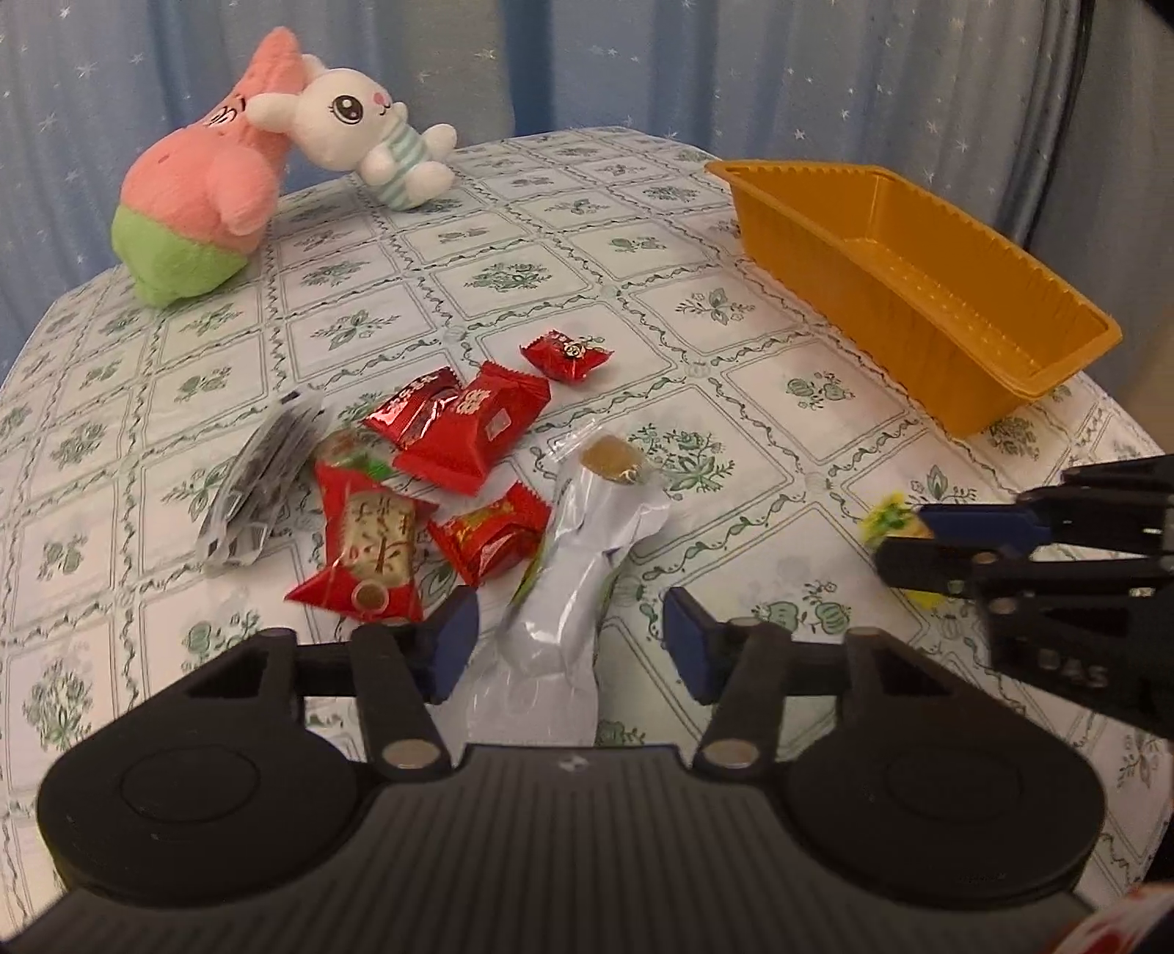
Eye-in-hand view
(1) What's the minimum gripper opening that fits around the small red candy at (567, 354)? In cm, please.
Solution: about 2.2cm
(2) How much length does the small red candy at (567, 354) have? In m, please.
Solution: about 0.035m
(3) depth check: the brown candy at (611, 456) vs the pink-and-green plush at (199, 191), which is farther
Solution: the pink-and-green plush
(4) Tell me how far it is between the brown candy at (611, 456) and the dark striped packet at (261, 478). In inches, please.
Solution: about 5.6in
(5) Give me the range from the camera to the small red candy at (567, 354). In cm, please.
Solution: about 25.8cm
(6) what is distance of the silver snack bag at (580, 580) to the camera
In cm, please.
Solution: about 16.8cm
